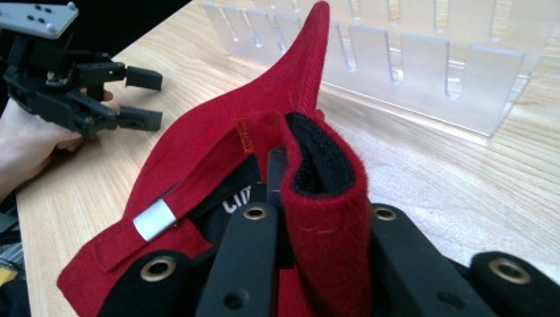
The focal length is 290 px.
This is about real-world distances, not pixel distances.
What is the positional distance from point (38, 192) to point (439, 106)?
404mm

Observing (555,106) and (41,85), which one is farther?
(41,85)

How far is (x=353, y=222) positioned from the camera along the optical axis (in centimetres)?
6.2

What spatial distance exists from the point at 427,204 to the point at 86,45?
679 millimetres

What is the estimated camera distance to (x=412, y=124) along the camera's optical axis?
21.4cm

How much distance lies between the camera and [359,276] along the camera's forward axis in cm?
6.7

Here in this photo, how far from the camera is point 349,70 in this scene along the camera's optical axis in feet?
0.761

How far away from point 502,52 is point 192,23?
42.0 cm

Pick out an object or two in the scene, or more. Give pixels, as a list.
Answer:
- cap [197, 152]
- clear slotted acrylic rack [423, 73]

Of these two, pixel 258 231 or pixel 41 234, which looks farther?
pixel 41 234

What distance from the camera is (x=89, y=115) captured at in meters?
0.260

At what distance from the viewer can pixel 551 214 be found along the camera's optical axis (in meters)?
0.155

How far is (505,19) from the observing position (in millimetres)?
202

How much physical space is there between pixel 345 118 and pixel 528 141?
12.0cm

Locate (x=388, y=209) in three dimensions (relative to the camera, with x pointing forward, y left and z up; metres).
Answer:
(0.084, -0.032, -0.015)

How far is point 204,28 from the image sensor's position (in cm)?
41.9

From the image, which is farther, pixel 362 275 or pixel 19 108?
pixel 19 108

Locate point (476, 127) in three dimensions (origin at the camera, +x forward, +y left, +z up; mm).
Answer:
(190, -131, 21)
